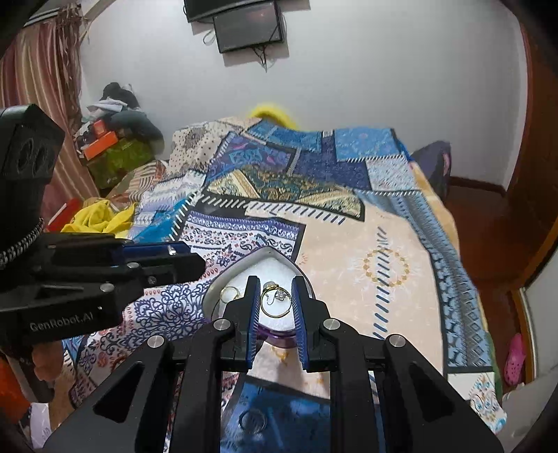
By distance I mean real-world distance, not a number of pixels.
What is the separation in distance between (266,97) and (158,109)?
88.3 cm

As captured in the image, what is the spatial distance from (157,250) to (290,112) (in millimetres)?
1362

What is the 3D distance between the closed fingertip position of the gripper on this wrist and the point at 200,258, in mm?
51

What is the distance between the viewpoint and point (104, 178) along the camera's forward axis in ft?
4.233

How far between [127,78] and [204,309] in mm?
1996

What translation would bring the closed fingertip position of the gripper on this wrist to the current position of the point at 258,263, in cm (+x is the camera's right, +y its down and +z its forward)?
(-1.5, -0.2, 9.6)

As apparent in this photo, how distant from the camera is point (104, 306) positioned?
6.5cm

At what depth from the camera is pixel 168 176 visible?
23.06 inches

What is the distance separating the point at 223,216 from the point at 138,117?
5.268 feet

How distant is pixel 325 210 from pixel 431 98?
1.387 m

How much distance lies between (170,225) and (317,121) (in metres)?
1.255

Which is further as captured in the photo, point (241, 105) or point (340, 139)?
point (241, 105)

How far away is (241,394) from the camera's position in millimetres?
135

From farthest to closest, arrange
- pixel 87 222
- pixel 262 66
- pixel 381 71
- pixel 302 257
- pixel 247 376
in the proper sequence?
pixel 262 66 > pixel 381 71 > pixel 87 222 > pixel 302 257 > pixel 247 376

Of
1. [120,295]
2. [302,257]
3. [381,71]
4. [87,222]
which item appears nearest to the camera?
[120,295]

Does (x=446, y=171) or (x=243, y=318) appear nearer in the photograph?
(x=243, y=318)

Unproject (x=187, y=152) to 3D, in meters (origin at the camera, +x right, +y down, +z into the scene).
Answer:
(-0.251, -0.231, 0.575)

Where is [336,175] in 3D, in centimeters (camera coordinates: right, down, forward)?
(16.6, -14.3, 53.1)

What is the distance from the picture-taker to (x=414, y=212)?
0.362 m

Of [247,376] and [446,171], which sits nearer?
[247,376]

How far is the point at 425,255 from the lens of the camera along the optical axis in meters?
0.212

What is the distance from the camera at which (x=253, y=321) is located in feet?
0.277

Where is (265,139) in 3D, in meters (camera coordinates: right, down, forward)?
(-0.022, -0.295, 0.655)

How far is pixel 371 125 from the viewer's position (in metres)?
1.164

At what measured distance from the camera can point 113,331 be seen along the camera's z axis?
0.166 meters

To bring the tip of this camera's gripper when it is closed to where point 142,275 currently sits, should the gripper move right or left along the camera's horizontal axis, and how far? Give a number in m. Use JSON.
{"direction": "left", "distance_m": 0.071}

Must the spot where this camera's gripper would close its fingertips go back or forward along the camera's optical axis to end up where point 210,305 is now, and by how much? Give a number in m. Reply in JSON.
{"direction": "forward", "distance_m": 0.057}
